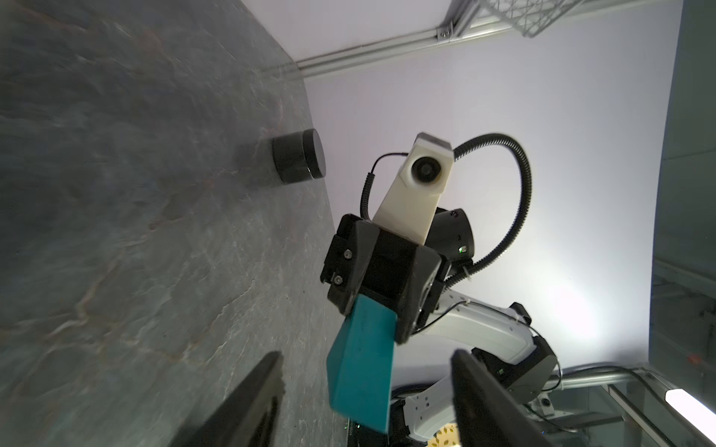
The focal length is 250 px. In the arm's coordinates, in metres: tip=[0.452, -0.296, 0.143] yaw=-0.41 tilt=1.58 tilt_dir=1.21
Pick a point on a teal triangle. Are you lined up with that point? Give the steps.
Teal triangle: pixel (360, 371)
Spot straight below the gripper: (83, 415)
Error right in the picture ≈ 0.021 m
Error up in the picture ≈ 0.012 m
Picture right, in the arm's axes = (cos(yaw), sin(yaw)) = (cos(-0.41), sin(-0.41)) = (0.917, -0.399)
Picture up, in the arm's axes = (-sin(yaw), cos(yaw)) = (0.399, 0.917)
Move = error right × picture right + error up × picture up = 0.021 × (0.917, -0.399) + 0.012 × (0.399, 0.917) = (0.024, 0.003) m
Target = tip + move = (0.452, -0.296) + (0.024, 0.003) = (0.476, -0.293) m
Length of the move = √(0.024² + 0.003²) = 0.024 m
Lined up (within 0.02 m)? 0.024 ≥ 0.02, so no
